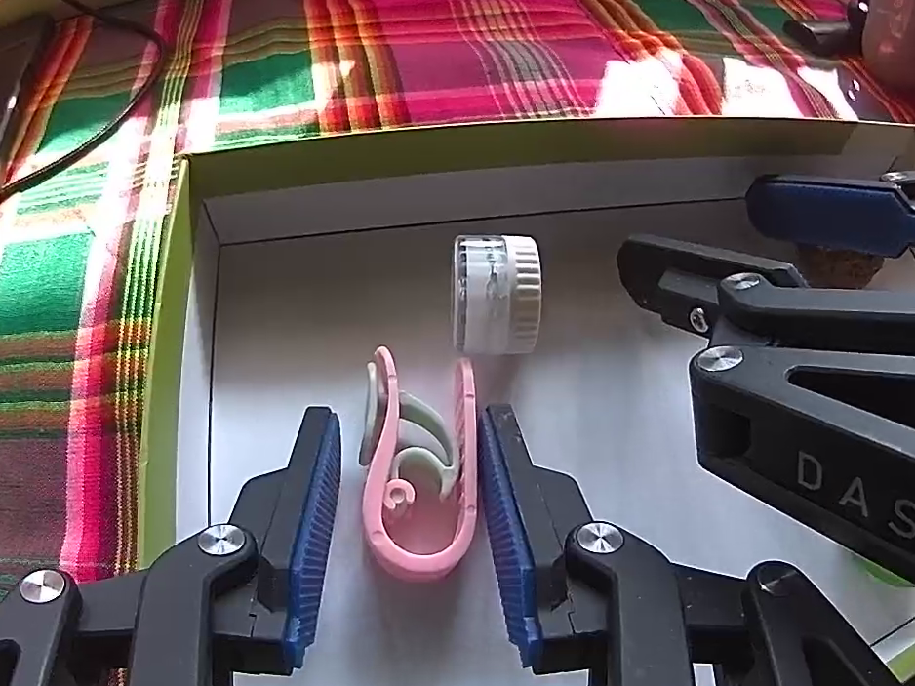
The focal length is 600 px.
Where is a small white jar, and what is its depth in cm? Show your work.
Position in the image: (497, 294)
Endpoints: (497, 235), (497, 356)
Apparent span = 356 - 235 = 121 px
Real span ~ 2.6 cm
Distance from the camera = focal length * real span / apparent span = 600 * 2.6 / 121 = 12.9 cm
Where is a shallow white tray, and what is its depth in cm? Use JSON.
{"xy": [187, 311], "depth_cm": 12.7}
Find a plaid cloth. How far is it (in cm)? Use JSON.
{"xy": [485, 38], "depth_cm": 23.2}
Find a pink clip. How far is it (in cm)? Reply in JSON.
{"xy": [417, 477], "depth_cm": 11.2}
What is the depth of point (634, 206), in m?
0.169
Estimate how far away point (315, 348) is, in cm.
14.4
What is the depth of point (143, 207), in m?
0.175
